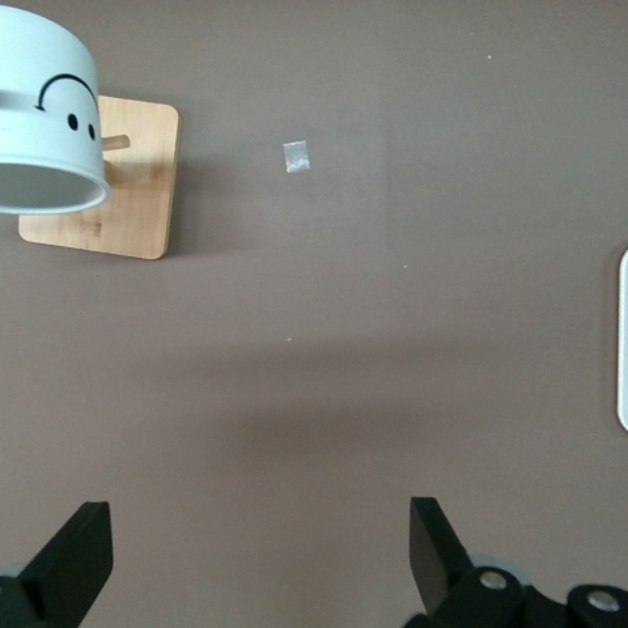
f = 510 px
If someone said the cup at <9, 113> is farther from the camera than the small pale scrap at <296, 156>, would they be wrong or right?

wrong

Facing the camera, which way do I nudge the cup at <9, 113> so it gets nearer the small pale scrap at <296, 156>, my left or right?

left

